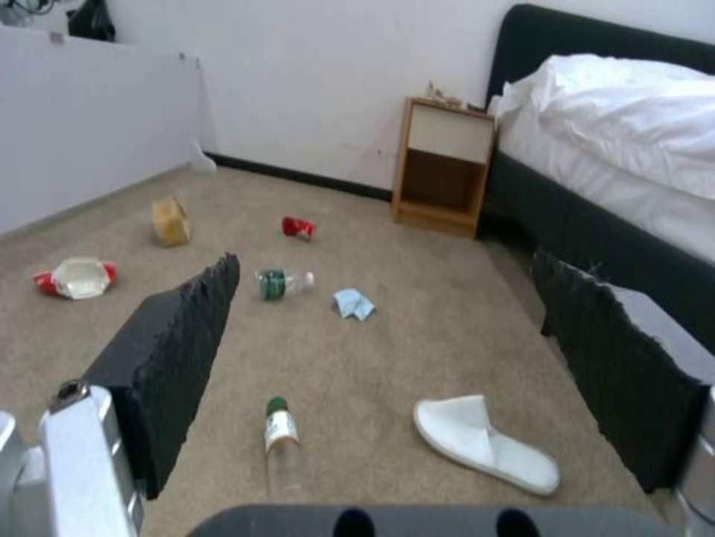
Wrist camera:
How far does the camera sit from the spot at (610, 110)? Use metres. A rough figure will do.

0.91 m

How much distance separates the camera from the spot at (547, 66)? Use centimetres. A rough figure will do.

133 cm

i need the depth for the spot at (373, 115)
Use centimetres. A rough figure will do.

190 cm

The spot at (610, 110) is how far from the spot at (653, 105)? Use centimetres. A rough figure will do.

11 cm

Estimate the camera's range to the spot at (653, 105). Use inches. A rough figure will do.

31 in

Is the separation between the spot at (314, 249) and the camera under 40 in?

No

